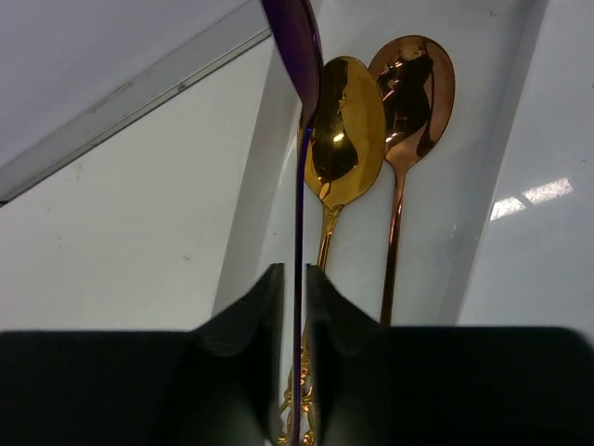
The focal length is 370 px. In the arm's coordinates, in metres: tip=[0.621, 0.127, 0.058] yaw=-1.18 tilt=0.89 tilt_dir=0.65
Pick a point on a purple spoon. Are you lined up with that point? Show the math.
Purple spoon: at (298, 177)
Spot straight below the gripper: (320, 261)
Offset right in the picture ≈ -0.009 m
Offset up in the picture ≈ 0.044 m
Picture right, in the arm's axes = (cos(yaw), sin(yaw)) = (cos(-1.18), sin(-1.18)) = (0.381, -0.925)
Picture up, in the arm's axes = (-sin(yaw), cos(yaw)) = (0.925, 0.381)
Move = offset right × picture right + offset up × picture up = -0.009 × (0.381, -0.925) + 0.044 × (0.925, 0.381) = (0.037, 0.025) m
New position = tip + move = (0.621, 0.127) + (0.037, 0.025) = (0.658, 0.152) m
Length of the move = √(0.037² + 0.025²) = 0.045 m
Lined up (within 0.02 m)? 0.045 ≥ 0.02, so no
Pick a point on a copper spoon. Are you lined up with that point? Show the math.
Copper spoon: at (412, 85)
Spot straight below the gripper: (320, 261)
Offset right in the picture ≈ 0.046 m
Offset up in the picture ≈ 0.078 m
Picture right, in the arm's axes = (cos(yaw), sin(yaw)) = (cos(-1.18), sin(-1.18)) = (0.381, -0.925)
Picture up, in the arm's axes = (-sin(yaw), cos(yaw)) = (0.925, 0.381)
Move = offset right × picture right + offset up × picture up = 0.046 × (0.381, -0.925) + 0.078 × (0.925, 0.381) = (0.090, -0.013) m
New position = tip + move = (0.621, 0.127) + (0.090, -0.013) = (0.711, 0.114) m
Length of the move = √(0.090² + (-0.013)²) = 0.091 m
Lined up (within 0.02 m)? 0.091 ≥ 0.02, so no
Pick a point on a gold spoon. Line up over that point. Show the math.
Gold spoon: at (346, 130)
Spot straight below the gripper: (320, 261)
Offset right in the picture ≈ 0.018 m
Offset up in the picture ≈ 0.061 m
Picture right, in the arm's axes = (cos(yaw), sin(yaw)) = (cos(-1.18), sin(-1.18)) = (0.381, -0.925)
Picture up, in the arm's axes = (-sin(yaw), cos(yaw)) = (0.925, 0.381)
Move = offset right × picture right + offset up × picture up = 0.018 × (0.381, -0.925) + 0.061 × (0.925, 0.381) = (0.063, 0.007) m
New position = tip + move = (0.621, 0.127) + (0.063, 0.007) = (0.684, 0.134) m
Length of the move = √(0.063² + 0.007²) = 0.063 m
Lined up before moving (within 0.02 m)? 0.063 ≥ 0.02, so no
